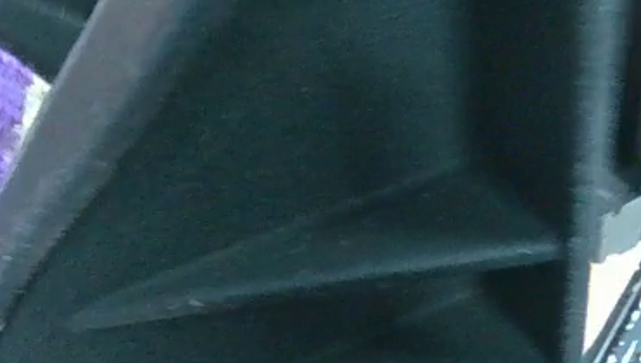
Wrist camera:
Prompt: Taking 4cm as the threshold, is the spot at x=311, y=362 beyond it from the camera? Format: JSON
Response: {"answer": true}

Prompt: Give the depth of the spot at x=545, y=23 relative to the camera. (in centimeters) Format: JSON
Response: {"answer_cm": 5.7}

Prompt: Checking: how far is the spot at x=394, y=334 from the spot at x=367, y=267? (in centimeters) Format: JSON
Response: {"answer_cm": 1.7}

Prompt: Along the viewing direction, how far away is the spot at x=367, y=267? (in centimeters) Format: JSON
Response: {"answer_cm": 7.2}

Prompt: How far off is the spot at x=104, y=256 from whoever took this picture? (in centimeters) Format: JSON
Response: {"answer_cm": 6.9}

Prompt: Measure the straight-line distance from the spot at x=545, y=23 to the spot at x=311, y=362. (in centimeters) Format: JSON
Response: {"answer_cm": 4.7}

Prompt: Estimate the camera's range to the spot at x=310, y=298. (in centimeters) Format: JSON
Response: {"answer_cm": 7.7}

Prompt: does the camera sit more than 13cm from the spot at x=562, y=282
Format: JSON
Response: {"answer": false}

